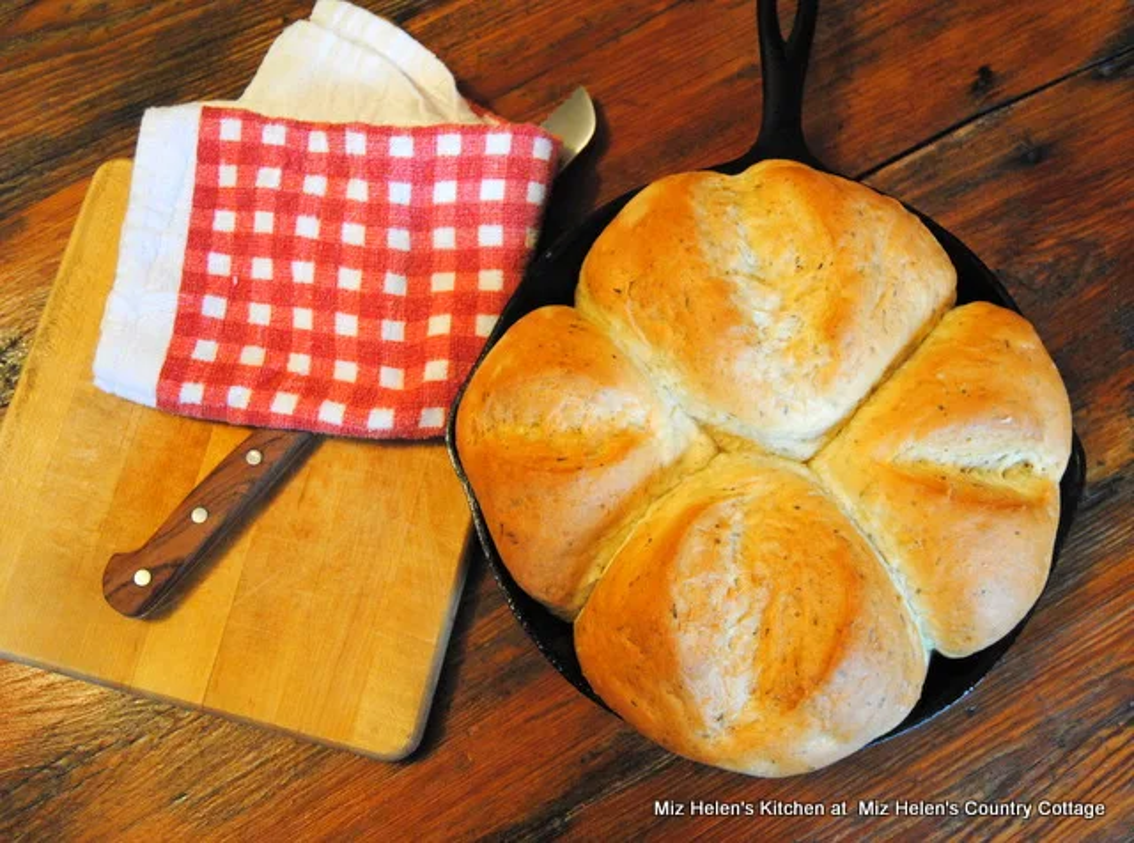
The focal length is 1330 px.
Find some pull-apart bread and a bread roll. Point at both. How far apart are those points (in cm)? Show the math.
Pull-apart bread: at (771, 464), depth ≈ 54.9 cm
Bread roll: at (764, 296), depth ≈ 55.4 cm
Difference in the image plane ≈ 7.0 cm
Depth difference = 55.4 - 54.9 = 0.5 cm
Total distance = √(difference in the image plane² + depth difference²) = √(7.0² + 0.5²) = 7.0 cm
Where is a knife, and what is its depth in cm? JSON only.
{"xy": [257, 464], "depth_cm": 67.2}
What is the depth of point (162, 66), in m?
0.747
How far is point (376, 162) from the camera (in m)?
0.686
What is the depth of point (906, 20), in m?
0.715
